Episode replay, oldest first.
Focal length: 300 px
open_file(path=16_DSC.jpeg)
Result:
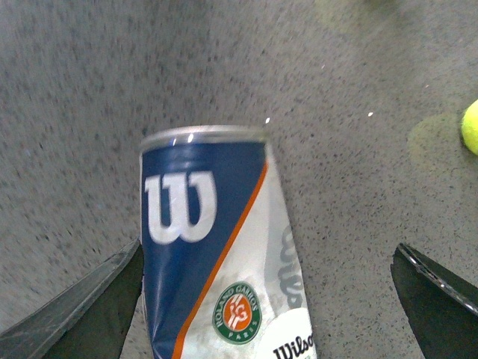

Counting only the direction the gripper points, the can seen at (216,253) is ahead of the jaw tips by 2.2 cm.
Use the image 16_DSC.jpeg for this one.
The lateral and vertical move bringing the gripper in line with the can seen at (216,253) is 1.8 cm to the left and 2.3 cm down.
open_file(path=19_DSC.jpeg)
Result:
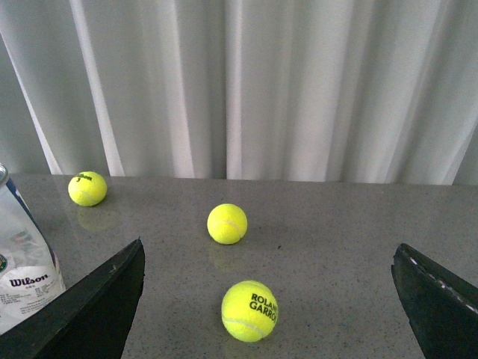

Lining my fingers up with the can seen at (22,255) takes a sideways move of 21.3 cm to the left.
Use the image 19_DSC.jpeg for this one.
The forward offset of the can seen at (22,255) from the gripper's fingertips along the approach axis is 13.1 cm.
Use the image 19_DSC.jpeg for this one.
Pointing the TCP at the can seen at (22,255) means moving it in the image down.
